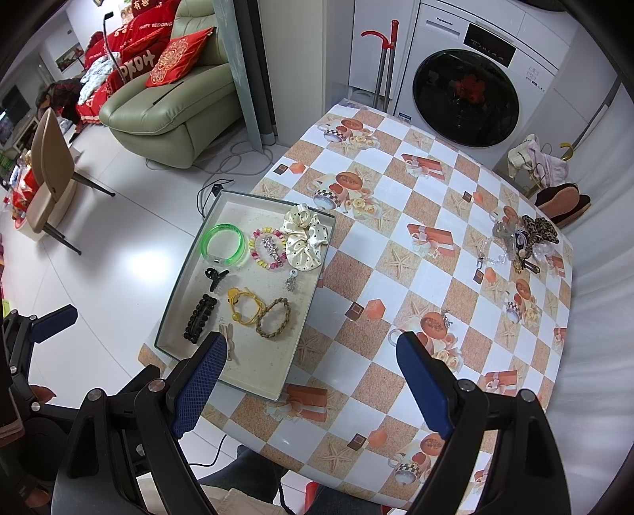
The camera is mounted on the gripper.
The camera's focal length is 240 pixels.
Q: What's the z-distance of the surface at (216, 393) from the camera in inches?
A: 12.6 inches
Q: What's the z-distance of the surface at (471, 201) from the camera in inches?
A: 16.7 inches
Q: What's the z-distance of the surface at (450, 84) from the camera in inches?
A: 25.8 inches
